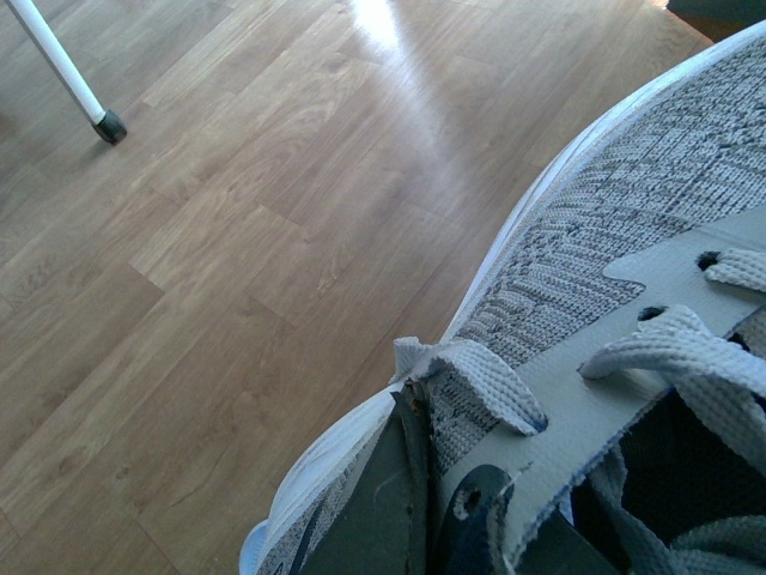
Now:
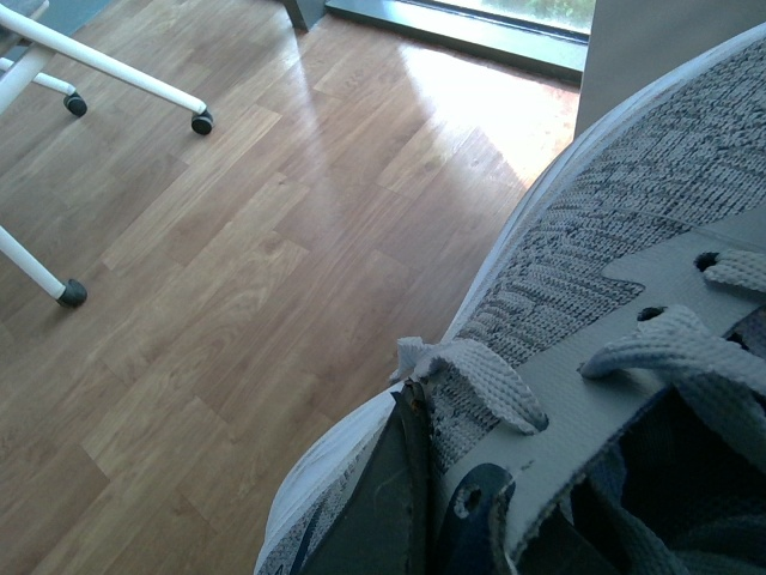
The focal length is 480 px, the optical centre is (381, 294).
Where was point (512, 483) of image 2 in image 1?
on the gripper
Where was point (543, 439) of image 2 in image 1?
on the gripper
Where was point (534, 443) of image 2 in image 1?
on the gripper
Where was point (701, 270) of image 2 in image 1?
on the gripper
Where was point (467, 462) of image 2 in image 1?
on the gripper
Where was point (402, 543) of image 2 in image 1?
on the gripper
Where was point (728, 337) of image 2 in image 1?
on the gripper
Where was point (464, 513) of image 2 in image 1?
on the gripper
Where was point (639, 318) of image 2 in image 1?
on the gripper
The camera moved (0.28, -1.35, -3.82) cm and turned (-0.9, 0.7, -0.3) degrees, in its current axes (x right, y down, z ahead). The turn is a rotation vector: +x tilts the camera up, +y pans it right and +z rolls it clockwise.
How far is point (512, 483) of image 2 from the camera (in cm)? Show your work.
Same point in image 1: it moves with the camera, so can't triangulate
Depth ≈ 6.6 cm
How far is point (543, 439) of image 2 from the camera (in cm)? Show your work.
Same point in image 1: it moves with the camera, so can't triangulate
Depth ≈ 7.0 cm
